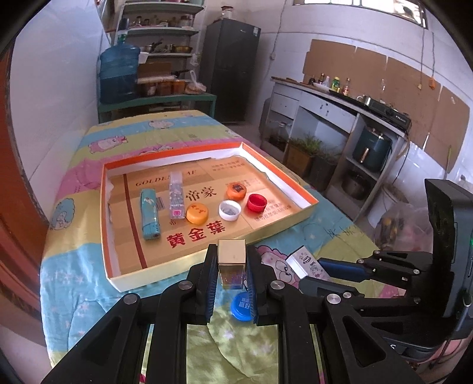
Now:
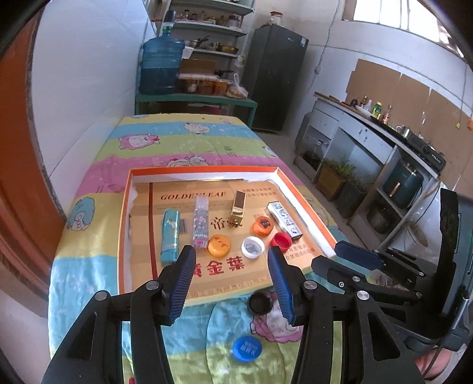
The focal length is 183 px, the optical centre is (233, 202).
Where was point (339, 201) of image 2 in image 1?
[312, 177]
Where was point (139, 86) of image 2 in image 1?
[100, 98]
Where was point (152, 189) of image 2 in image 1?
[126, 178]
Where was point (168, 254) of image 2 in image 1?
[150, 227]
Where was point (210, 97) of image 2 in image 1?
[170, 97]
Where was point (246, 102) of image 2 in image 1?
[205, 96]
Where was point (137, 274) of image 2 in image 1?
[122, 253]
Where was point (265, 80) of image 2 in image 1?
[221, 74]
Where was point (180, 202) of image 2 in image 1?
[154, 184]
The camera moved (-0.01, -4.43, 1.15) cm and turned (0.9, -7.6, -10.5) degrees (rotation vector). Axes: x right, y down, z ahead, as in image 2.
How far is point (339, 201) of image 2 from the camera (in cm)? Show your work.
In image 1: (312, 177)
Lens distortion: too large to triangulate
Depth ≈ 125.3 cm
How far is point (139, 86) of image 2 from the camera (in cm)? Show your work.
In image 1: (100, 98)
Lens distortion: too large to triangulate
Depth ≈ 84.3 cm
